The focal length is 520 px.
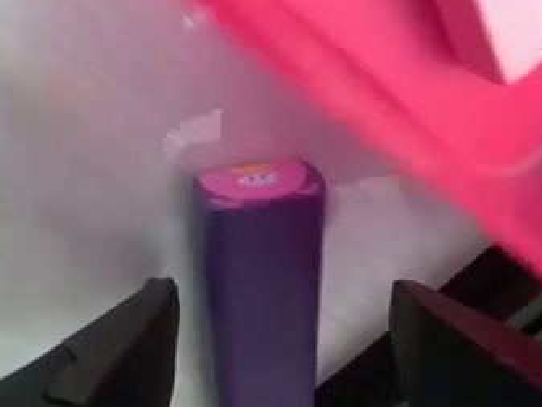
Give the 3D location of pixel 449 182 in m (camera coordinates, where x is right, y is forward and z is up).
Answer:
(0.042, 0.127, 0.005)

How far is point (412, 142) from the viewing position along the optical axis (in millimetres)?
119

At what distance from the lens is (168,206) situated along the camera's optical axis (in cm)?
10.9

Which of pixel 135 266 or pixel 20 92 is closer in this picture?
pixel 20 92

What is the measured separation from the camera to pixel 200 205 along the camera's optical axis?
0.10 m

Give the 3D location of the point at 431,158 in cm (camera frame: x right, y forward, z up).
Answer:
(3.7, 12.3, 1.0)

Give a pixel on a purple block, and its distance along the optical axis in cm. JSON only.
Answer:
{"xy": [259, 306], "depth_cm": 11.2}

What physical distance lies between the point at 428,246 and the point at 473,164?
2.4cm

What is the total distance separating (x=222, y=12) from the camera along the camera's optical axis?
0.305 feet

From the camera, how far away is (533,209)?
13.4 centimetres

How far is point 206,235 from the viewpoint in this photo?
10.2cm

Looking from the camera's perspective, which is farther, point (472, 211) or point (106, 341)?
point (472, 211)

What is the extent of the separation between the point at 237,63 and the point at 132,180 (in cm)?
3.1

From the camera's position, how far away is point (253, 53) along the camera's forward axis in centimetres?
9.8

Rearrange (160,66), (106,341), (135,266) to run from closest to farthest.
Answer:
1. (106,341)
2. (160,66)
3. (135,266)

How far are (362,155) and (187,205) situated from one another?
0.132 feet

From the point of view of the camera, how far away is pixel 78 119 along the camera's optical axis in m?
0.09
